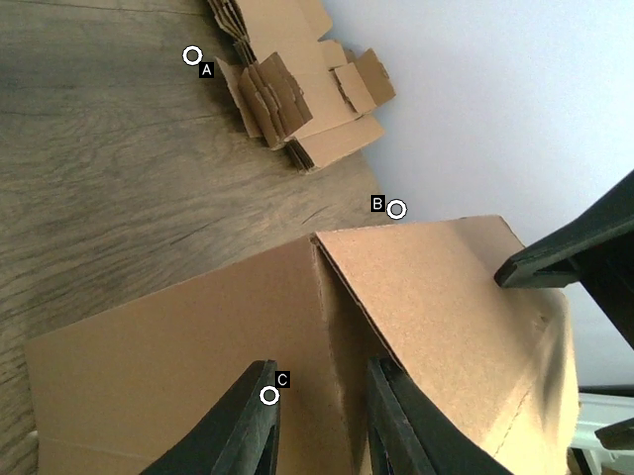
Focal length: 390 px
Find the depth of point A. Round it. 44cm.
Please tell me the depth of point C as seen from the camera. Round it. 8cm.
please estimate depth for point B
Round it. 76cm.
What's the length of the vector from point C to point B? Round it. 70cm.
